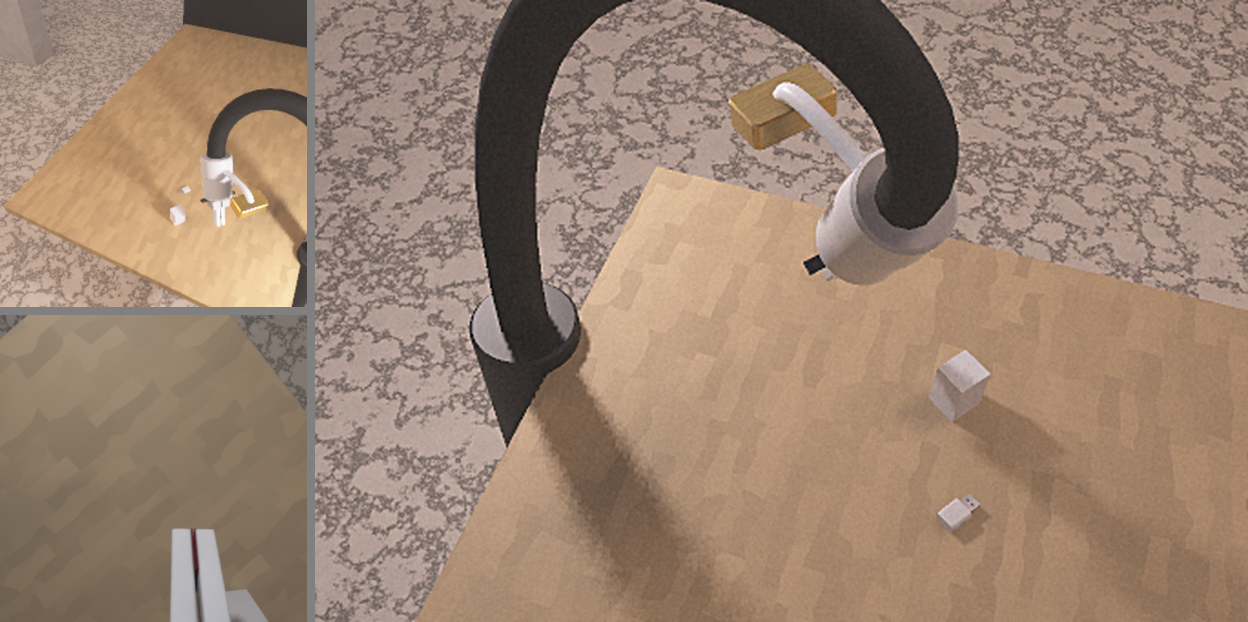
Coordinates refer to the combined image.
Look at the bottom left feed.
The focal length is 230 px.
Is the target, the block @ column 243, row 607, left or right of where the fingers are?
right
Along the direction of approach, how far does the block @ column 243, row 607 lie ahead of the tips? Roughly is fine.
3 cm
